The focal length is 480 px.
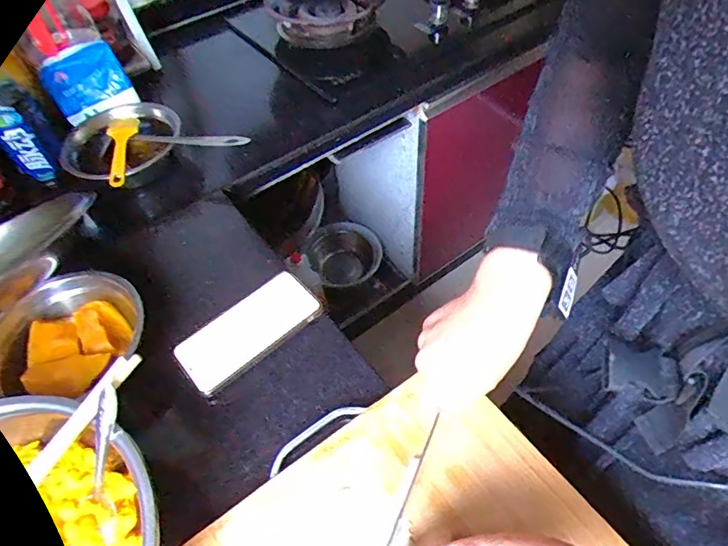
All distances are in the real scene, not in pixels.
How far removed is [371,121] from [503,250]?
18.82 inches

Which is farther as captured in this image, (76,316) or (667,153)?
(76,316)

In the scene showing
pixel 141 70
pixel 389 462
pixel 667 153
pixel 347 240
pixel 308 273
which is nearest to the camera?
pixel 667 153

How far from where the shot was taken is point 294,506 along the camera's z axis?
16.28 inches

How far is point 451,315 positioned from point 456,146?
2.389 ft

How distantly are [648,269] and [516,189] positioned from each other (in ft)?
0.367

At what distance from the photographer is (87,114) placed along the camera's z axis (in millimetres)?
654

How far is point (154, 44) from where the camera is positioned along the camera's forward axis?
0.815m

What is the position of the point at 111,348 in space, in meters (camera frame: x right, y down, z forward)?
(-0.252, 0.075, 0.481)

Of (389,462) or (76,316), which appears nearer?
(389,462)

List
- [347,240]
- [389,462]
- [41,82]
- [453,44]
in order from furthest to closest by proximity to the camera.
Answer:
[347,240]
[453,44]
[41,82]
[389,462]

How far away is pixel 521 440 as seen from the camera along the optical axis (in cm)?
44.3

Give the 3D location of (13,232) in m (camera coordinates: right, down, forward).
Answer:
(-0.433, -0.050, 0.594)

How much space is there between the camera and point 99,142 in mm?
638

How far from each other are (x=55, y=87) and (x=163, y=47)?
275 mm

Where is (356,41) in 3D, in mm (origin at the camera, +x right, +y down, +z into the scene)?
(-13, -417, 866)

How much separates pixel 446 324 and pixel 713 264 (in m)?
0.201

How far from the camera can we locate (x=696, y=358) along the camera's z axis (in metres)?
0.301

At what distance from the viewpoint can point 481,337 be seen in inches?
14.65

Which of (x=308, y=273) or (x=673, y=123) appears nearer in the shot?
(x=673, y=123)

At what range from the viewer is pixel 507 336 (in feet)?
1.204

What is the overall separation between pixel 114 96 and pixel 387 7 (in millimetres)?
536

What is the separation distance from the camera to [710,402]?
311mm
